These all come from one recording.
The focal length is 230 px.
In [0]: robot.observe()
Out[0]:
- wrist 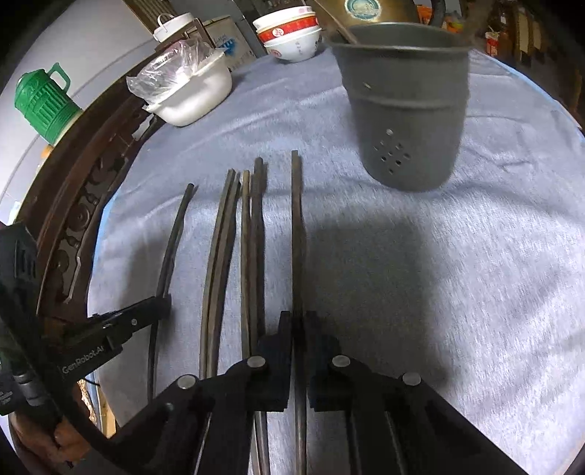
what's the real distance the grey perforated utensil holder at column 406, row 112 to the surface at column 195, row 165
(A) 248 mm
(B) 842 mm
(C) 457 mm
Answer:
A
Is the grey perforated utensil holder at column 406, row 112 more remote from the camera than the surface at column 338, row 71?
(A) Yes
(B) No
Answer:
B
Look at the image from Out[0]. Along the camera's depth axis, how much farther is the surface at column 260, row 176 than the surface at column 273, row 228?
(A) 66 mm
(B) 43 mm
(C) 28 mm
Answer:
C
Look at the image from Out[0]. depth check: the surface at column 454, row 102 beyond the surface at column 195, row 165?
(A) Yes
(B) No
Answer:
B
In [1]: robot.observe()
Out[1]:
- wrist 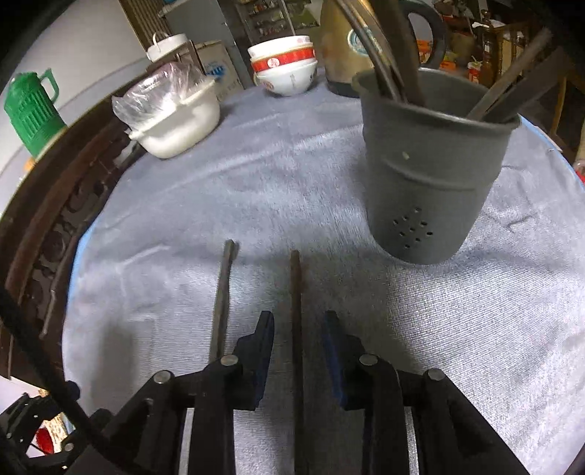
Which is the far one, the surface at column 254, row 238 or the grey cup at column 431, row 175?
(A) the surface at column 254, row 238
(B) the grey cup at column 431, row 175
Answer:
A
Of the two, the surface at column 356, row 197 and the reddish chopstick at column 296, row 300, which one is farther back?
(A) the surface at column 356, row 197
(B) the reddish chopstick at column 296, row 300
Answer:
A
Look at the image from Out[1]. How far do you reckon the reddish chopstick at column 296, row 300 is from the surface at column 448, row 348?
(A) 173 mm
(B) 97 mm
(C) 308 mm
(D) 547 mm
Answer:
B
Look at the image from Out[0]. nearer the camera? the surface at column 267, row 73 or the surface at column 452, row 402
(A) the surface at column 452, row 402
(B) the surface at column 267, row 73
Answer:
A
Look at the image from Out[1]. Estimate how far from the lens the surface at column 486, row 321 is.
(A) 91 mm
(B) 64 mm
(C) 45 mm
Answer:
A
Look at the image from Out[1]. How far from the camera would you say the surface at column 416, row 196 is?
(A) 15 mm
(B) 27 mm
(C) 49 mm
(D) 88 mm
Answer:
D
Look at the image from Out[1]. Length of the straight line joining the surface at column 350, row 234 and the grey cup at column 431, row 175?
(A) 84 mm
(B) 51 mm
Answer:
A
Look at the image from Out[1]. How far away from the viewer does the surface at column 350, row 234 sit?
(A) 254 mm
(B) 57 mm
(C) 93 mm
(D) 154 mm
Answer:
D
